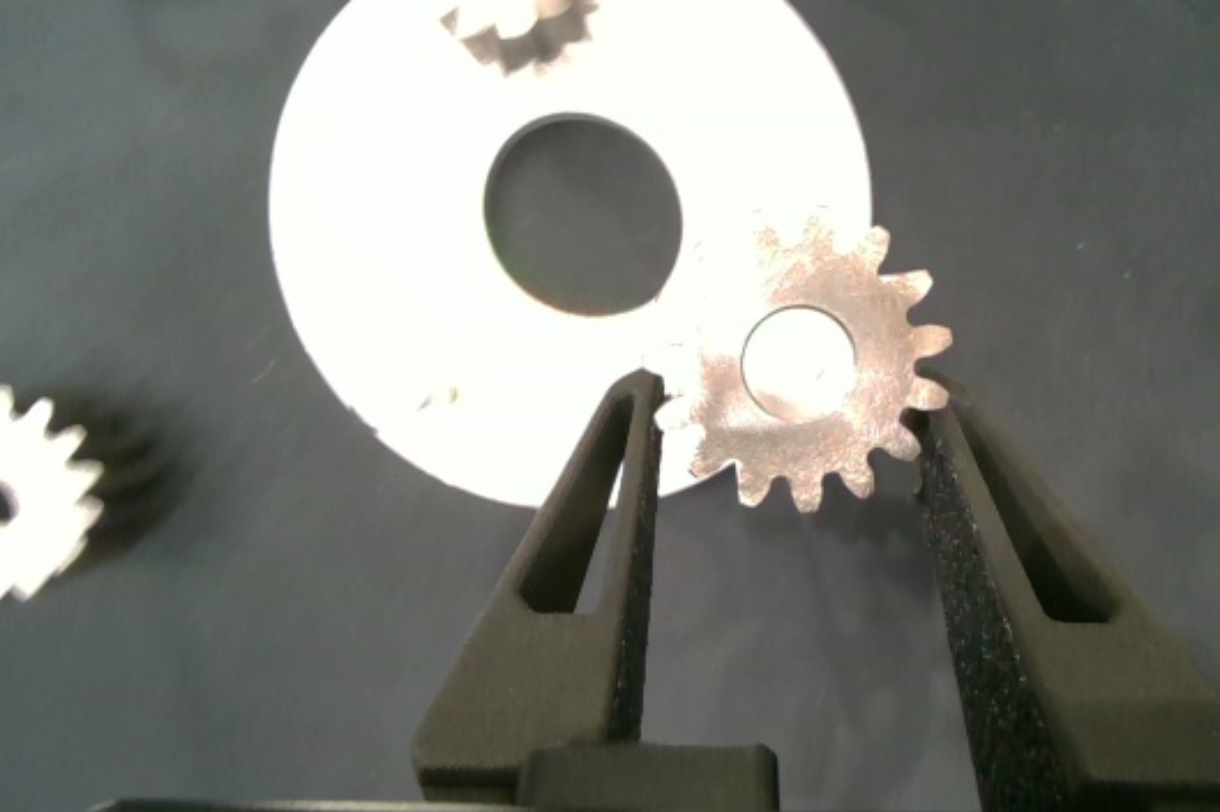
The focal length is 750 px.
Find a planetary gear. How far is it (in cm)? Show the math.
Pixel: (806, 275)
Edges: (742, 499), (886, 234)
Span in the image = √((886 - 742)² + (499 - 234)²) = 302 px
Actual span ≈ 4.2 cm
Depth = focal length × actual span / span in the image = 750 × 4.2 / 302 = 10.4 cm
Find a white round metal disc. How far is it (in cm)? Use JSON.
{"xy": [473, 370], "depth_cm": 17.9}
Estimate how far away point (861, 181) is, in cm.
18.3
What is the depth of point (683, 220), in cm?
18.5
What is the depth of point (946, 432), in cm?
10.3
